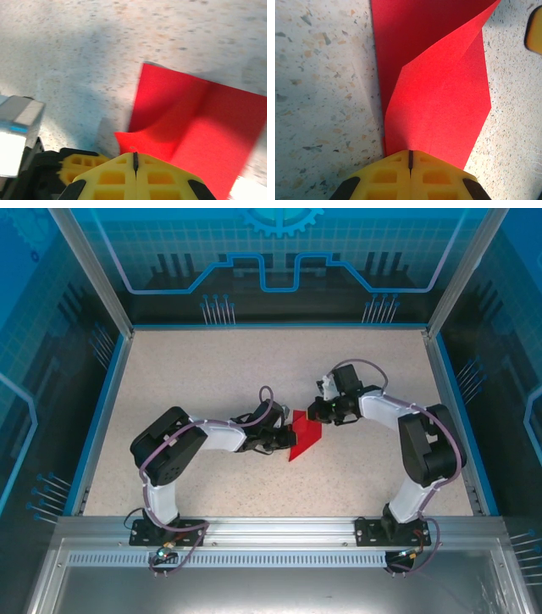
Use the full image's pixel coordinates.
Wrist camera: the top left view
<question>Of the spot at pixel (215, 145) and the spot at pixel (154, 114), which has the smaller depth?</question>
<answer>spot at pixel (215, 145)</answer>
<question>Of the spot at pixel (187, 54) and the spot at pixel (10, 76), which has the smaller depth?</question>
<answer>spot at pixel (187, 54)</answer>
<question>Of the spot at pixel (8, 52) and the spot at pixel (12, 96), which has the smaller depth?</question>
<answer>spot at pixel (12, 96)</answer>
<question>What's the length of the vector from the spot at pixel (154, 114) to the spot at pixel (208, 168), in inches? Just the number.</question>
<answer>2.3</answer>
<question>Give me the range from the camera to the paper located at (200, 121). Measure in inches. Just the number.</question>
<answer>4.6</answer>
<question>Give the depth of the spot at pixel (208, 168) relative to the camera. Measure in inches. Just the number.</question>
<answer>4.6</answer>
